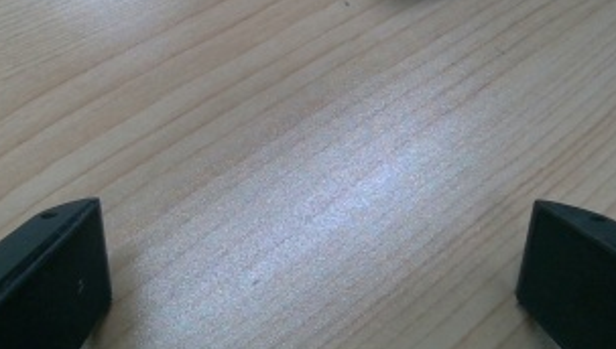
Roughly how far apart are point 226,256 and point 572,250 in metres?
0.067

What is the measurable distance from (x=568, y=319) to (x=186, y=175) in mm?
85

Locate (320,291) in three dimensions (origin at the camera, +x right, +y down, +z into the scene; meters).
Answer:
(0.003, 0.026, 0.098)

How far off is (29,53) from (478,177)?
13.2 centimetres

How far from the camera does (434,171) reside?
4.53 inches

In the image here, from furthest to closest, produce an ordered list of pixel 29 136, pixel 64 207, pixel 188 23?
pixel 188 23
pixel 29 136
pixel 64 207

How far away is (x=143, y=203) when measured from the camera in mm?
105

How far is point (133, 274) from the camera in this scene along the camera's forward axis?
0.317 feet

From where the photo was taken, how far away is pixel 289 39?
0.135 meters

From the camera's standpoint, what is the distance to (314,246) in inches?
4.05

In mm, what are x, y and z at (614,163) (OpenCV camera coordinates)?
(79, -3, 120)

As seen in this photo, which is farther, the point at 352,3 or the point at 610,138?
the point at 352,3

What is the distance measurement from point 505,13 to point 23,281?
0.149 metres

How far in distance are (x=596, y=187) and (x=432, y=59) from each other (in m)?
0.055

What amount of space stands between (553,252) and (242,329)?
6.1 centimetres

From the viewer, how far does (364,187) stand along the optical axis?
111mm

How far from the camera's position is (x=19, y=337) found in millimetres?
57

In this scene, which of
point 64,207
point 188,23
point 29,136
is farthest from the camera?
point 188,23

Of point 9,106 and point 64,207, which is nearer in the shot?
point 64,207

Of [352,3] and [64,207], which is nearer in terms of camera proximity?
[64,207]

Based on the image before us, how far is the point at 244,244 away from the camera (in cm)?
10.2

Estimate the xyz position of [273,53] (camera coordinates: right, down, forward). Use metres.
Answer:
(-0.011, -0.036, 0.132)

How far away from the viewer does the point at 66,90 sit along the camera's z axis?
0.121 meters
